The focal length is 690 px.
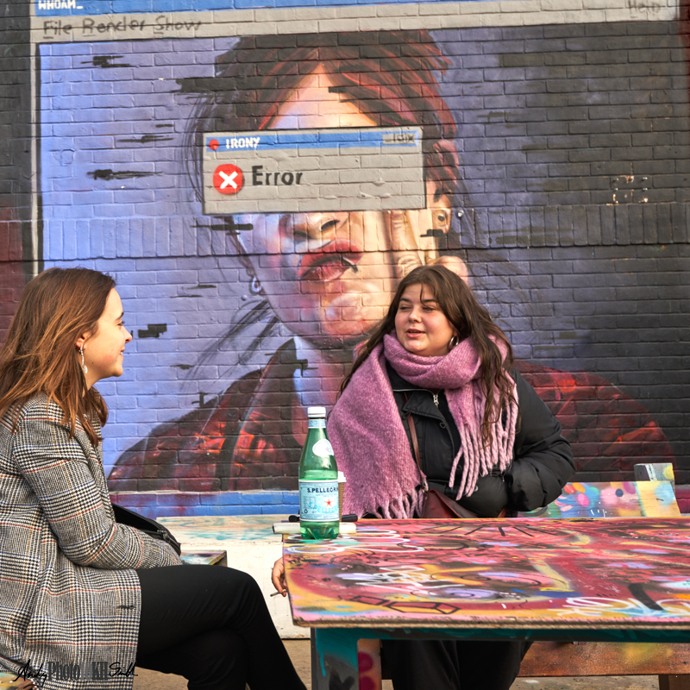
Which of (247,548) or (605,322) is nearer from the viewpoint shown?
(247,548)

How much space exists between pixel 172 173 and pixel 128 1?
1282mm

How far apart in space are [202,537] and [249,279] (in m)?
1.84

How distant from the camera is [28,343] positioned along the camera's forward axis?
77.8 inches

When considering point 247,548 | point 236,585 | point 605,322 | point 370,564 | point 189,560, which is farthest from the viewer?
point 605,322

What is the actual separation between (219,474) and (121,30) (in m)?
3.22

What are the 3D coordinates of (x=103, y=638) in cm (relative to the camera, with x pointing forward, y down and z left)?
(174, 74, 60)

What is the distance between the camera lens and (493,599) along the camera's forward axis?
1290mm

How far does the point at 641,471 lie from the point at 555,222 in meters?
2.36

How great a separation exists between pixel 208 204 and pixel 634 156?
2979 mm

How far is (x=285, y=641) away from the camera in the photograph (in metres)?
3.64

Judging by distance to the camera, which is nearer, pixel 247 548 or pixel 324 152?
pixel 247 548

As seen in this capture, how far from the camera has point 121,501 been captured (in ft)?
15.7

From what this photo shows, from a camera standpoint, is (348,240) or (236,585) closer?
(236,585)

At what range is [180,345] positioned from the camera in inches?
191

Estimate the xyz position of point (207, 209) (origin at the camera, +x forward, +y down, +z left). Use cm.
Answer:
(488, -96, 97)

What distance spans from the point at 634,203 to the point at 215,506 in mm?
3562

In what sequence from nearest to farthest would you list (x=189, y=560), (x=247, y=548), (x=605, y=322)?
(x=189, y=560), (x=247, y=548), (x=605, y=322)

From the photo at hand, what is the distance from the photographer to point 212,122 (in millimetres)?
4895

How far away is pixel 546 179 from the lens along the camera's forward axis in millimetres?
4816

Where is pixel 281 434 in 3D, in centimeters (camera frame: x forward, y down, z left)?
(480, 62, 44)

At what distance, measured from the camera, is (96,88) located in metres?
4.94

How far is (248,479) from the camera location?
4785 millimetres
